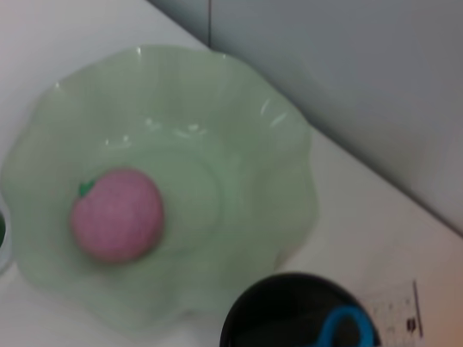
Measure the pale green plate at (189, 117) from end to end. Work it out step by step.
Actual size ≈ 20.9 cm
Edges: (12, 215), (308, 155)
Apparent size = √((308 - 12)² + (215 - 155)²) = 302 px
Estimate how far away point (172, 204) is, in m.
0.405
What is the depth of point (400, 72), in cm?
33.9
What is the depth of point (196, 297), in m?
0.370
